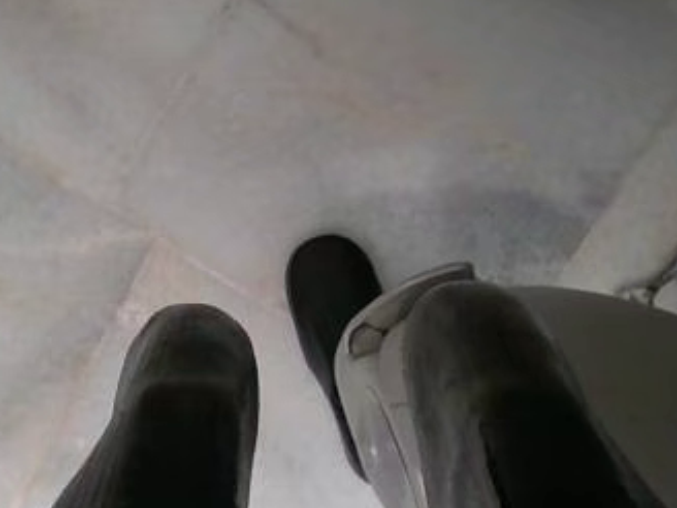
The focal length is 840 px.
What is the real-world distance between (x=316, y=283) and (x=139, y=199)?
0.481ft

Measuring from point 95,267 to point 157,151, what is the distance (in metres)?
0.098

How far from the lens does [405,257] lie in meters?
0.631

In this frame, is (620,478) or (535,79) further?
(535,79)

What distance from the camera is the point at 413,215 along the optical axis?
63.1cm

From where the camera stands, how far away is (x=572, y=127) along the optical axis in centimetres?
63.9

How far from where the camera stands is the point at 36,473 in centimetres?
62.4

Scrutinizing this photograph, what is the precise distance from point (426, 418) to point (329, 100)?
54.8 cm

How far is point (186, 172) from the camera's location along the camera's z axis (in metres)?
0.620

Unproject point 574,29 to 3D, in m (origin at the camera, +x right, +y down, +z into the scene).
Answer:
(0.173, -0.164, 0.644)

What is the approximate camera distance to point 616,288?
64.2cm

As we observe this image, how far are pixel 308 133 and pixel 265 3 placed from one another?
0.100m

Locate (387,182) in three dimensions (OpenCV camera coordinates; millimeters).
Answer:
(35, -52, 629)

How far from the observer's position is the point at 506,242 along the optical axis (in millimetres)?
636

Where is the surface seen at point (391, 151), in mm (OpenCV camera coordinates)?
(38, -74, 629)

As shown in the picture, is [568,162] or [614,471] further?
[568,162]

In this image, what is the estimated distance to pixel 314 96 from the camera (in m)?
0.624

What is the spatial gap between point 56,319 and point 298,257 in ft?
0.616

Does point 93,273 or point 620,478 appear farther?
point 93,273

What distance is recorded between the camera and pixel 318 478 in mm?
638

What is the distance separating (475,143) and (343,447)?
246mm
